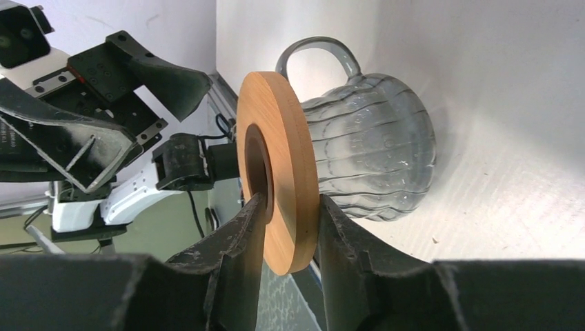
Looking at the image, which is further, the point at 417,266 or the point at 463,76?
the point at 463,76

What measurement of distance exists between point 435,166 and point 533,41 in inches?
3.40

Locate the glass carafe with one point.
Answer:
(372, 158)

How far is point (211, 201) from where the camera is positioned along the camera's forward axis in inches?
35.51

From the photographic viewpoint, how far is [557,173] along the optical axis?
139 mm

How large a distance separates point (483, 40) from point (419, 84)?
0.153 ft

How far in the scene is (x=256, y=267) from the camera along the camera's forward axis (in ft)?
0.338

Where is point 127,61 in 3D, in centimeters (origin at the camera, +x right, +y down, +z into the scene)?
(-15.8, -9.8, 27.8)

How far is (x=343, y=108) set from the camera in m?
0.185

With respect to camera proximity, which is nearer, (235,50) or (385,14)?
(385,14)

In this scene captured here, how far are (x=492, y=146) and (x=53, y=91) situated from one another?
0.327 meters

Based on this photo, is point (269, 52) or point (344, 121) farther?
point (269, 52)

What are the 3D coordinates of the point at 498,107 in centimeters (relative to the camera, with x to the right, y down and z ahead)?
(10.9, -3.1, 15.8)

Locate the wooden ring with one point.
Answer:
(276, 138)

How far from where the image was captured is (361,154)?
17.9 cm

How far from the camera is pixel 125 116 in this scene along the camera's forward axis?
28.6cm

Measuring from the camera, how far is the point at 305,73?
32.8 cm

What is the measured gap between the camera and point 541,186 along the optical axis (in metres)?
0.146

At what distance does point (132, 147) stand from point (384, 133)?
169 mm
